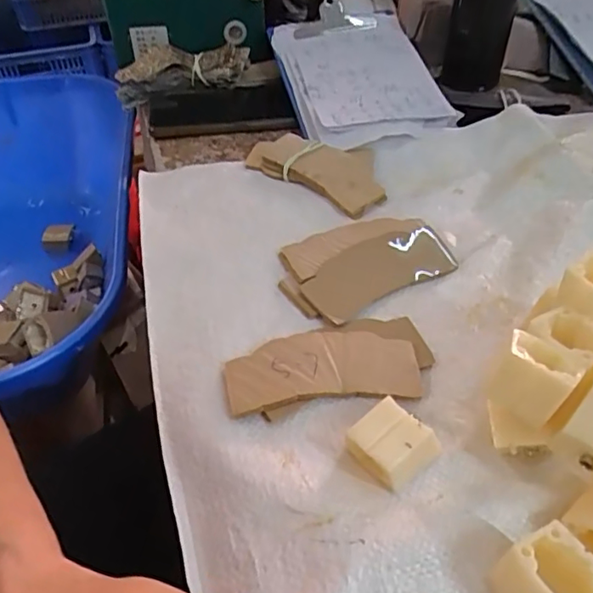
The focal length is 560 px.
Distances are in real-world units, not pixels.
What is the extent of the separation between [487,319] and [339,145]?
0.230 m

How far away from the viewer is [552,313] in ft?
0.934

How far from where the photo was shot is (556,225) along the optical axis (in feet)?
1.382

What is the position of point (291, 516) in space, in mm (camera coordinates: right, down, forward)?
(-2, 106, 268)

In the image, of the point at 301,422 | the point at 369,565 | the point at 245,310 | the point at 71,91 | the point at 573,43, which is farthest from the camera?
the point at 71,91

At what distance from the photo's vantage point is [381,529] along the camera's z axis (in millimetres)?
260

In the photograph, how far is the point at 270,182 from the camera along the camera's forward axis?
19.22 inches

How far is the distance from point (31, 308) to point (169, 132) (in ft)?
0.778

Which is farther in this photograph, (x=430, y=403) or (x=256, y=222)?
(x=256, y=222)

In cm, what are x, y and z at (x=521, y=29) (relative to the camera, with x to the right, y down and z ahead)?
(26.7, -31.7, 66.1)

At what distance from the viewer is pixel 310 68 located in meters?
0.563

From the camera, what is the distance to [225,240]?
43.1cm

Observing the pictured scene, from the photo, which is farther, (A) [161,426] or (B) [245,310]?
(B) [245,310]

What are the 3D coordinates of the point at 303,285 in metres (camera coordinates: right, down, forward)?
(0.005, -0.007, 0.384)

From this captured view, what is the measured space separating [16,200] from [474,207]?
74.8cm

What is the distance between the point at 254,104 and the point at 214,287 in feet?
0.998

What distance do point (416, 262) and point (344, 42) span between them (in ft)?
1.073

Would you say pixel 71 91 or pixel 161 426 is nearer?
pixel 161 426

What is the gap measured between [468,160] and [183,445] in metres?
0.353

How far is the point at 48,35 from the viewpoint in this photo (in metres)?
1.724

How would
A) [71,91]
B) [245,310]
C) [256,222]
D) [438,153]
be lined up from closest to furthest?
[245,310] → [256,222] → [438,153] → [71,91]

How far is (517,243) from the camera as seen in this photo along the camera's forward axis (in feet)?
1.385

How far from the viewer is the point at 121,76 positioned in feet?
1.922
